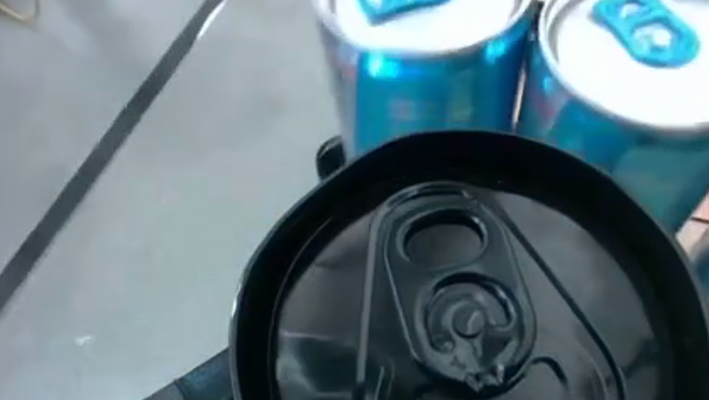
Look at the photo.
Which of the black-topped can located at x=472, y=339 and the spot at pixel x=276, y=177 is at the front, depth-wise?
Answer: That's the black-topped can located at x=472, y=339.
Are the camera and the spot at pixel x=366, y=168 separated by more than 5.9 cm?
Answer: yes
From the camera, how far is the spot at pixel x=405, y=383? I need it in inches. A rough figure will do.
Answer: That's 3 in.
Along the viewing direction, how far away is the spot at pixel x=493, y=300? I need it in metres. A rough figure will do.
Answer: It's about 0.08 m away.
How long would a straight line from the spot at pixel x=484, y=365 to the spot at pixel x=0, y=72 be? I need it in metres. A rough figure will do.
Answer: Around 2.20 m.
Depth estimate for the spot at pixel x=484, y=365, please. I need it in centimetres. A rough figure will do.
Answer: 7 cm from the camera.
